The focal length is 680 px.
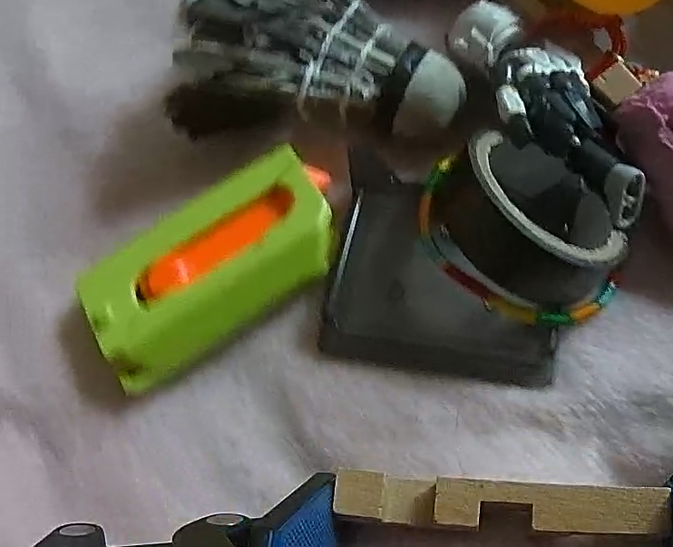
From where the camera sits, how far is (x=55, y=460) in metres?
0.17

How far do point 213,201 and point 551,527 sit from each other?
11.6 centimetres

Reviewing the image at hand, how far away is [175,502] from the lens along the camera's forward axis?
0.16m

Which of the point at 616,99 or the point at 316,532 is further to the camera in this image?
the point at 616,99

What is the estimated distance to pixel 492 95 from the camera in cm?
18.1

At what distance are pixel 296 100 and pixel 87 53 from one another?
0.332 feet

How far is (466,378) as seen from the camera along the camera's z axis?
164mm

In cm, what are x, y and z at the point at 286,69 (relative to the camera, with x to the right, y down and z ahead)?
(-1.5, -5.4, 17.7)

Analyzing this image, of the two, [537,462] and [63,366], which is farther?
[63,366]

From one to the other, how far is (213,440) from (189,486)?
13 millimetres

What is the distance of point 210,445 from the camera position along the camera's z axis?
0.17 meters

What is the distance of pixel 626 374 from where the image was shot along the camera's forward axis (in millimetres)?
158

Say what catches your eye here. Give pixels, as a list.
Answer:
- dark tape roll [538, 221]

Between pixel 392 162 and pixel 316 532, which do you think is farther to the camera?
pixel 392 162

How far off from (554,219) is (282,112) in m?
0.08

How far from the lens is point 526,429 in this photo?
0.16 m

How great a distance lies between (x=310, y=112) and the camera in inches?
7.26

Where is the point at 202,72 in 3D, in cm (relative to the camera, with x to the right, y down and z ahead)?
(-3.7, -5.3, 17.4)
